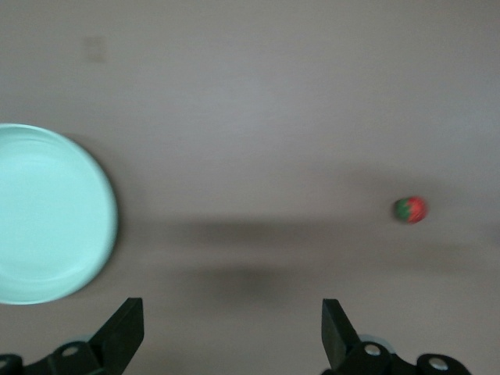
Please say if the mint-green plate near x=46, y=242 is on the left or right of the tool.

left

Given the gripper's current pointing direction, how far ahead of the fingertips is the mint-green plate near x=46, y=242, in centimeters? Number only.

18.5

